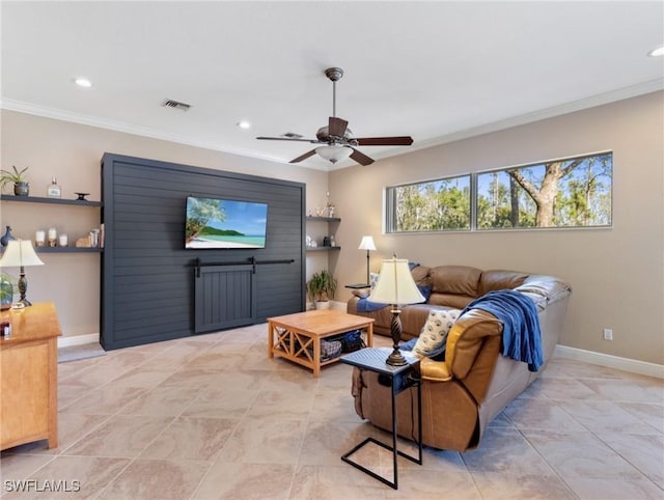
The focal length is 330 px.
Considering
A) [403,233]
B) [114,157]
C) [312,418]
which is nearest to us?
[312,418]

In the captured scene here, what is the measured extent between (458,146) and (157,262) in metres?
4.63

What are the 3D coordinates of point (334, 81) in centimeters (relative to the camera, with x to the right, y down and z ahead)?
(3, -166, 324)

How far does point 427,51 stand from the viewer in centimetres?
280

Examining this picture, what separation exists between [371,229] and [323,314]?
99.8 inches

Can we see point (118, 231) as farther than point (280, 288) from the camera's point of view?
No

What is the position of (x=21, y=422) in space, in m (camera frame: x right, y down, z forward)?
(-1.95, 1.08, 2.07)

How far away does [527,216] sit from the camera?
4.38m

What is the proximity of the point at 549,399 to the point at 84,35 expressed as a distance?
4844mm

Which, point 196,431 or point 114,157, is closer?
point 196,431

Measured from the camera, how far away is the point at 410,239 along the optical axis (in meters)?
5.61

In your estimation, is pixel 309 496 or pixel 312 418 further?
pixel 312 418

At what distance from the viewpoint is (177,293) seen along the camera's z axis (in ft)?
15.4

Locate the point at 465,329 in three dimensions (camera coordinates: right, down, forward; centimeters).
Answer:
(77, 46, 192)

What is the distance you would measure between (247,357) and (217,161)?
327 cm

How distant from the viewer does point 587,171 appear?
3.88m

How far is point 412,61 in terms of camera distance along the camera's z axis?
116 inches

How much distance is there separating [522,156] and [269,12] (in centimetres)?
356

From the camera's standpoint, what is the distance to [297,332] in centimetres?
354

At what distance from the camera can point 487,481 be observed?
6.15 feet

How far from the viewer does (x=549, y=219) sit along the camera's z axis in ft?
13.7

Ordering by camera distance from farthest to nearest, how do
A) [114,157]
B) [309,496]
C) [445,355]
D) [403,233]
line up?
[403,233], [114,157], [445,355], [309,496]

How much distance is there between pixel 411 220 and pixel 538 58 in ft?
10.1
